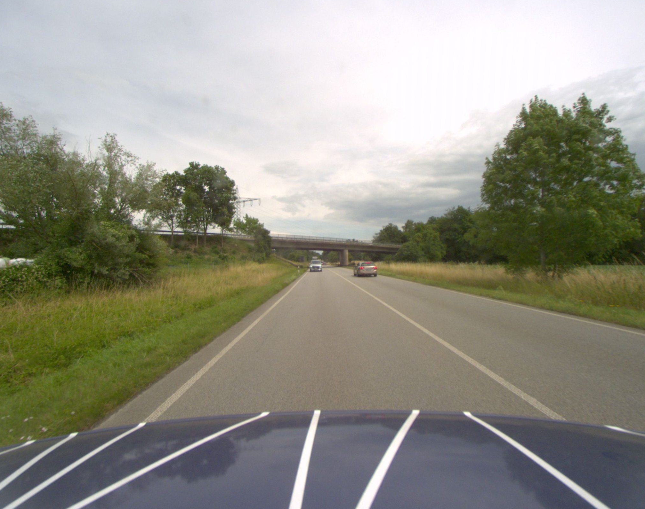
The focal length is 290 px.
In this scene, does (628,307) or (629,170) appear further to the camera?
(629,170)

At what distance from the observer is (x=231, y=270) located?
109 ft

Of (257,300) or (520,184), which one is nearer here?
(257,300)

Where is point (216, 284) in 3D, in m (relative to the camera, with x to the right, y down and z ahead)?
(-7.79, 2.18, 21.04)

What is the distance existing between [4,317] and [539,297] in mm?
18385

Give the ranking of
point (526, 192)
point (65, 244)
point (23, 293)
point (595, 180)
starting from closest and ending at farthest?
point (23, 293)
point (65, 244)
point (595, 180)
point (526, 192)

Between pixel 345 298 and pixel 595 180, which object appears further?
pixel 595 180

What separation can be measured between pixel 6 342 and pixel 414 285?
17.5m

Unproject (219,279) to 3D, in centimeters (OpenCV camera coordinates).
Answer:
(-886, 216, 2454)

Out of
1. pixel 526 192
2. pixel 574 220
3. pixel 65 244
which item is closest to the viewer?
pixel 65 244

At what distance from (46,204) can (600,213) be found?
22.1 metres

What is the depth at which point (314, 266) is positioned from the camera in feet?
150

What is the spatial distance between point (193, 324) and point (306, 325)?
2.95 metres

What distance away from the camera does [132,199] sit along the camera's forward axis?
14141mm

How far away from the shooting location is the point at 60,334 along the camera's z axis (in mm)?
6739

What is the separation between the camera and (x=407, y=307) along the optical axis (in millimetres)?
10008

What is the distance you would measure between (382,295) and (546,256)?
30.6ft

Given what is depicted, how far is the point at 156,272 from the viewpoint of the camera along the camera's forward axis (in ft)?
54.7

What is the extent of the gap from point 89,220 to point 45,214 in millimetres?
1392

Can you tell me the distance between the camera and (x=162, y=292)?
47.6 feet

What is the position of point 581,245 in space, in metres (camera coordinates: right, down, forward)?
(11.77, -0.39, 13.52)

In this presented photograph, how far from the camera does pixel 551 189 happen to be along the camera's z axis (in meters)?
14.9

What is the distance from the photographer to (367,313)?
9.05 metres
